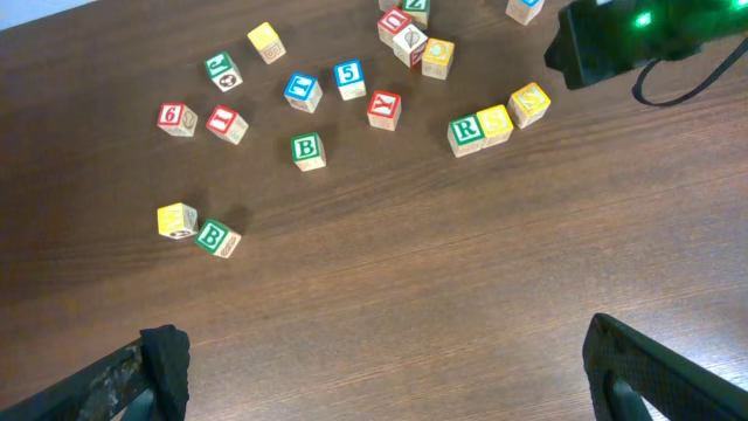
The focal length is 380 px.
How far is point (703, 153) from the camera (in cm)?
39.0
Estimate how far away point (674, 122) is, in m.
0.403
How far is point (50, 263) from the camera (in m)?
0.456
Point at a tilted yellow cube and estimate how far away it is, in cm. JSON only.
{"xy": [531, 104], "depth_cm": 39.4}
